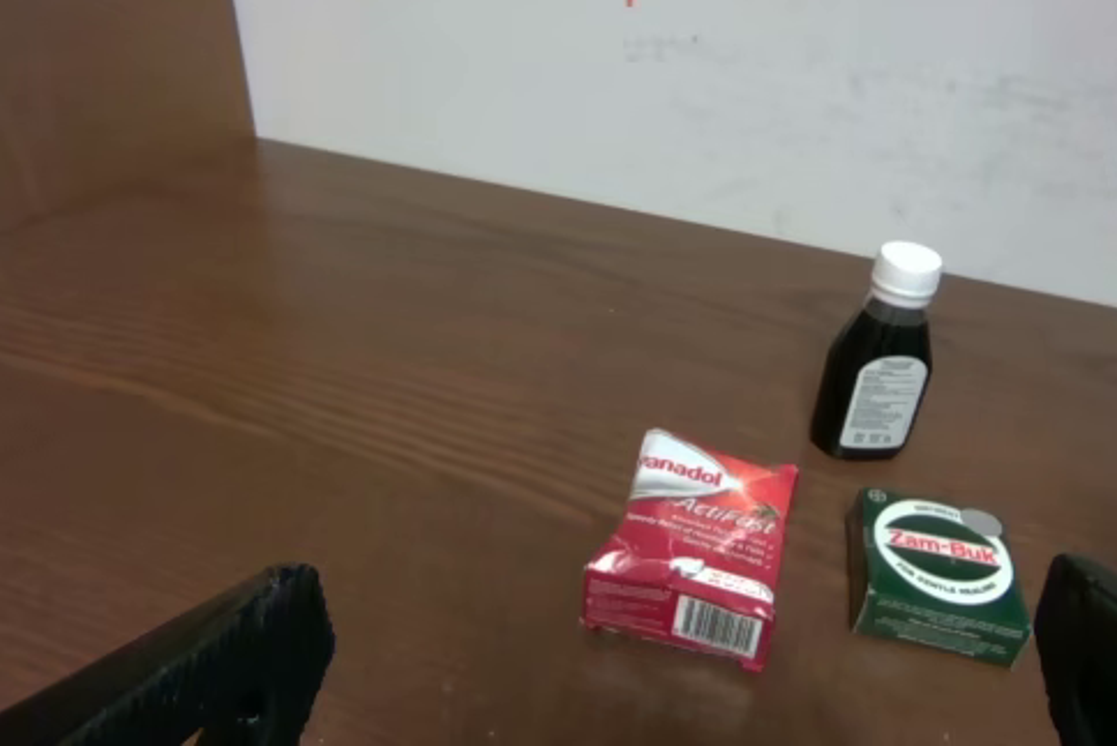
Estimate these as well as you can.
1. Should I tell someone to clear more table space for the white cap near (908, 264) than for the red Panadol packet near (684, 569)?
No.
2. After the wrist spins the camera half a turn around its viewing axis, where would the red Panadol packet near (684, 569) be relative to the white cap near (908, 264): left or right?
Right.
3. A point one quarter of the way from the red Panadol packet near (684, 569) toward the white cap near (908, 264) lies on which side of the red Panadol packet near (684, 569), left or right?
Right.
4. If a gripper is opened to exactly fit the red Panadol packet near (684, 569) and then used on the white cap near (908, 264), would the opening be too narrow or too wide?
Too wide.
